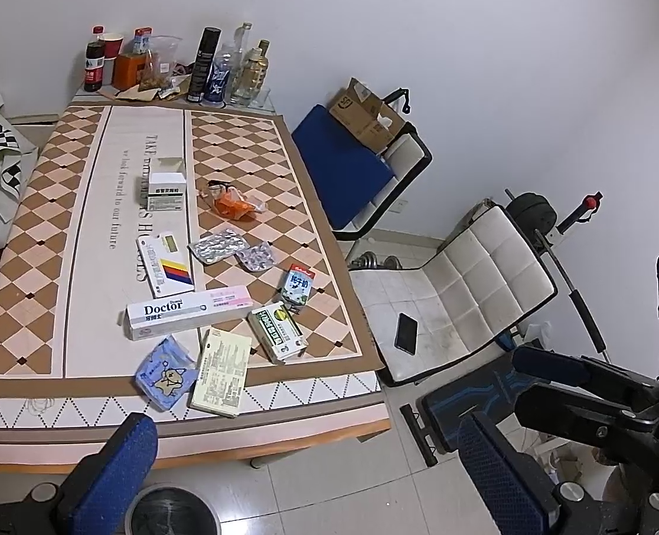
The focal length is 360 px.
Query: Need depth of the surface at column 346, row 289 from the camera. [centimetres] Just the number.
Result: 73.1
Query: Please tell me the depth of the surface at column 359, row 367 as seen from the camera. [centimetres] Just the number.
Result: 62.5
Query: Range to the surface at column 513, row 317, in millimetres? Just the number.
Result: 1102
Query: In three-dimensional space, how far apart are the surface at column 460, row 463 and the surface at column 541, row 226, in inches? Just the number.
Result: 50.0
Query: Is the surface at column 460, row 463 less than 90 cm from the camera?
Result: no
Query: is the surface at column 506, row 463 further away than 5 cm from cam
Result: yes
